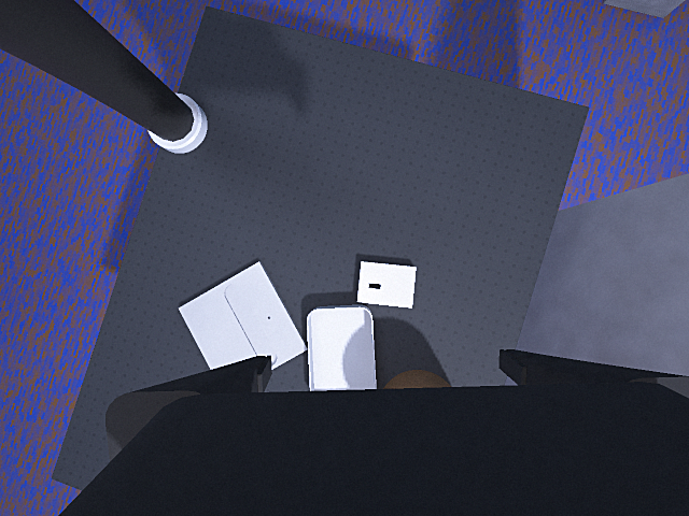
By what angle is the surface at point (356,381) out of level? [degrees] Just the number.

0

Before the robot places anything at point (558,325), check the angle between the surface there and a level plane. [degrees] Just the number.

90

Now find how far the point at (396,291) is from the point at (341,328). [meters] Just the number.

0.102

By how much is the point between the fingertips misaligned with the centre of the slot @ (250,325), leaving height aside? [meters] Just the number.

0.188

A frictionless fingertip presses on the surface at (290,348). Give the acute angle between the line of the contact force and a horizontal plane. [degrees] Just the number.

90

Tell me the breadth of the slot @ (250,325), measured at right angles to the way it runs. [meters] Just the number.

0.029

